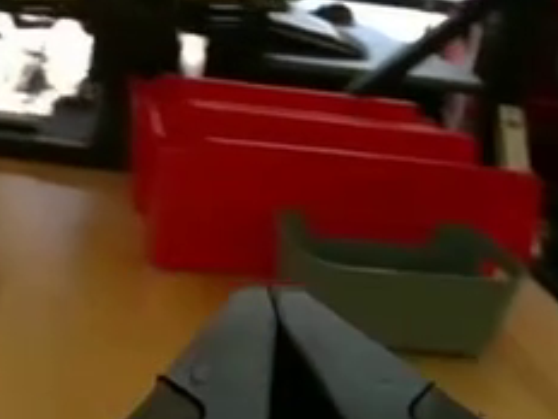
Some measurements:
nearer the camera? the surface at (357, 258) or the tray at (400, 278)
The tray at (400, 278) is nearer.
Would you say the surface at (400, 87) lies more than 0.45 m from where the camera is? (Y/N)
Y.
Range to the surface at (539, 319)?
0.60 m from the camera.
Is the separation between the surface at (66, 362) and the camera under 0.18 m? (Y/N)
N.
Camera distance of the surface at (304, 323)?
0.09 m or so.
Give me the depth of the surface at (431, 87).
0.80 m from the camera.
Let me know the depth of the surface at (224, 217).
Around 0.54 m.
